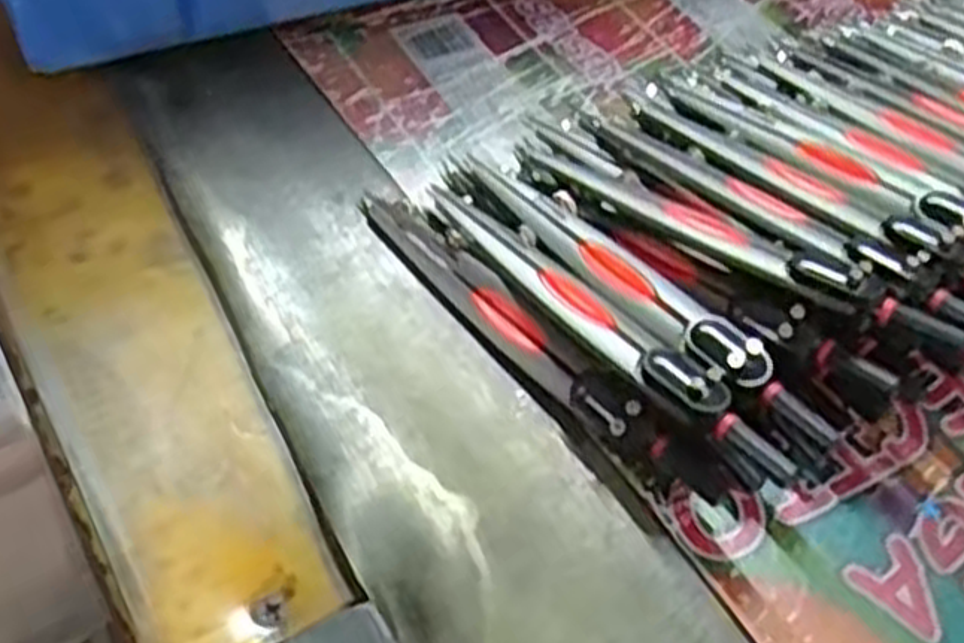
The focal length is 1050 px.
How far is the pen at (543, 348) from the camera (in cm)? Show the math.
Opposite edges: (361, 206), (724, 497)
Real size parallel to the image plane ≈ 12.3 cm
Size in pixels = √((724 - 361)² + (497 - 206)²) = 465 px
Depth = focal length · real size / size in pixels = 1050 · 12.3 / 465 = 27.8 cm
